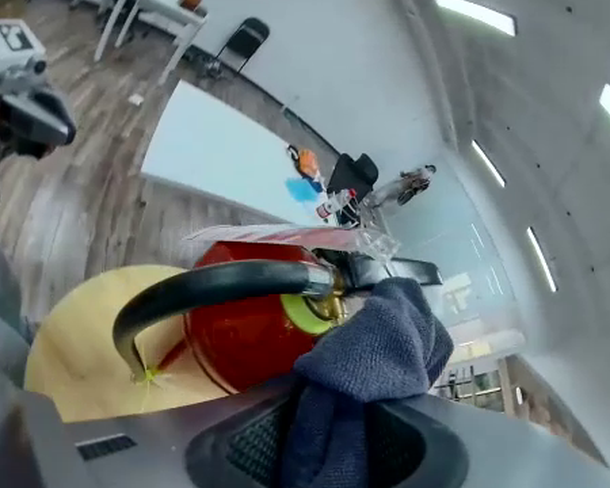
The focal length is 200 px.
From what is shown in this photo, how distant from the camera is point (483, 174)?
4091mm

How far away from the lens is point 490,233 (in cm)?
374.5

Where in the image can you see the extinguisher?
[233, 331]

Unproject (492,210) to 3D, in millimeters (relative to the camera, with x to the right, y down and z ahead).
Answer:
(4433, -997, 3801)

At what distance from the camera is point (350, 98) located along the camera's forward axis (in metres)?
3.789

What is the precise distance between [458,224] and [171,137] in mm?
5587

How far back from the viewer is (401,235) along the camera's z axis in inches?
204.06

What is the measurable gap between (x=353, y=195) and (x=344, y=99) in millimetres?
4070

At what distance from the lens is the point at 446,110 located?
362.0cm

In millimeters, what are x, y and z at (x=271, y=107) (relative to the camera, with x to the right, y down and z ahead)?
(-631, -2463, 3483)

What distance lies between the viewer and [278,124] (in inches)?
131.85

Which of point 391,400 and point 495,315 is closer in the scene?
point 391,400

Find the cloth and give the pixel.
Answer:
[361,351]

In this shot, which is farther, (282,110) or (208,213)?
(282,110)

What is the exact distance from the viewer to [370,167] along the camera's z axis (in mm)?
1763

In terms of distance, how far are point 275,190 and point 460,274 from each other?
4.992m

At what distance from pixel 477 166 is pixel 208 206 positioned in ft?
19.975

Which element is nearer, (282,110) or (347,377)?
(347,377)

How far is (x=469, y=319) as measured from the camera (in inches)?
142.68
